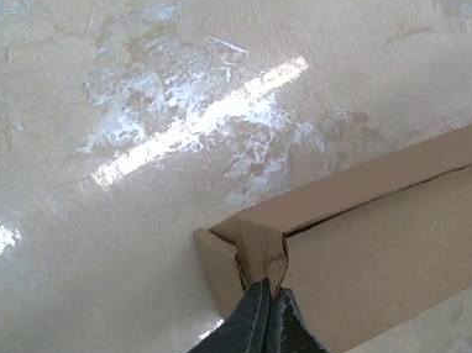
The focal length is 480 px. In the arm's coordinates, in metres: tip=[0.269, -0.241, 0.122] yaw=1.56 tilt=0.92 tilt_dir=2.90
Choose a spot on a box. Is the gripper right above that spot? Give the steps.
Box: pixel (373, 242)
Where the gripper would land: (224, 273)
Error right in the picture ~ 0.044 m
Error up in the picture ~ 0.015 m
Picture right, in the arm's axes = (cos(yaw), sin(yaw)) = (cos(1.56), sin(1.56)) = (0.011, 1.000)
Picture up, in the arm's axes = (-sin(yaw), cos(yaw)) = (-1.000, 0.011)
Move = error right * picture right + error up * picture up = 0.044 * (0.011, 1.000) + 0.015 * (-1.000, 0.011) = (-0.015, 0.044) m
Goal = tip + move = (0.269, -0.241) + (-0.015, 0.044) = (0.254, -0.197) m
Length of the move = sqrt((-0.015)**2 + 0.044**2) = 0.046 m
Lined up (within 0.02 m)? 0.046 >= 0.02, so no
